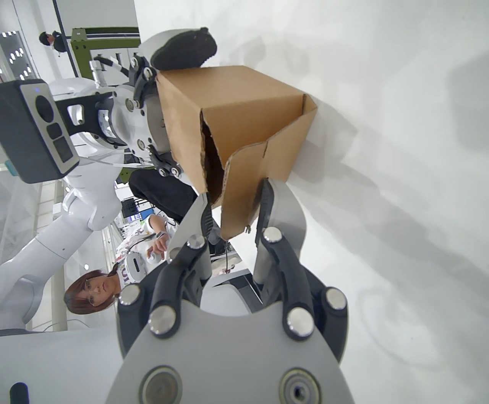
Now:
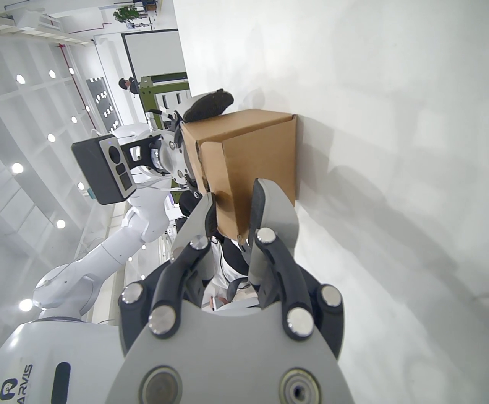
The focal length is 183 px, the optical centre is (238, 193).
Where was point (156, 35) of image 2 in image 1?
out of view
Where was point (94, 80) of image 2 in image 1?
[7, 35]
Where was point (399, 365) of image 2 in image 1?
[397, 325]
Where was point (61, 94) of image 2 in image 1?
out of view
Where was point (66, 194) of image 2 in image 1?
out of view
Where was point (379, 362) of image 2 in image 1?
[374, 324]
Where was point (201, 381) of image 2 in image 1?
on the gripper
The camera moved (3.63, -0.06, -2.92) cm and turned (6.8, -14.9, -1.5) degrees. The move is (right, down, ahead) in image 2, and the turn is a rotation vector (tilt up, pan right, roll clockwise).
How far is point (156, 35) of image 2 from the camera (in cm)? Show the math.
In image 1: out of view, so can't triangulate
Depth by eye ≈ 126.4 cm
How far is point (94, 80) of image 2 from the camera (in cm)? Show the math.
In image 1: (7, 35)
Lens distortion: too large to triangulate
Depth by eye ≈ 561.1 cm
